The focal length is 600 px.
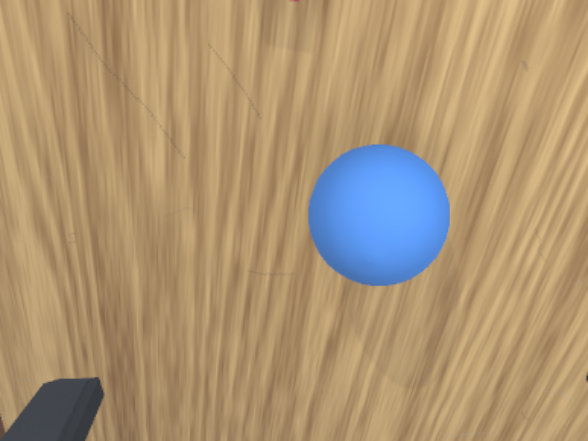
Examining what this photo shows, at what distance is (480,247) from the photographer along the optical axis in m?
0.21

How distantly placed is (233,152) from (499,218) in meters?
0.09

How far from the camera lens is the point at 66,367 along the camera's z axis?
29.6 cm

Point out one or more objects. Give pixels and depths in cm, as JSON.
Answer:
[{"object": "ball", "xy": [379, 215], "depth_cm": 16.1}]

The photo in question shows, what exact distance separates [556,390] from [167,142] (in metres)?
0.18

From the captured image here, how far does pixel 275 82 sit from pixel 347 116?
2.5 centimetres

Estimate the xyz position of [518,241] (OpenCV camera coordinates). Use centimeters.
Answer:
(7.7, 0.7, 20.1)

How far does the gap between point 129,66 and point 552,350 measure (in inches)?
7.21

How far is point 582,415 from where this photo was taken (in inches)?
9.53

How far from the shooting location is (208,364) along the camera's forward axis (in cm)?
27.3

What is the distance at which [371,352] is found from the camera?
0.811ft

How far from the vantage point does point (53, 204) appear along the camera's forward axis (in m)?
0.24

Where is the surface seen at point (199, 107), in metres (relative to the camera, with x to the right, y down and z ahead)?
(-0.030, -0.037, 0.199)

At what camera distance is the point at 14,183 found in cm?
23.6

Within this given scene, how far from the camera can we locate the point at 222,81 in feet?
0.63
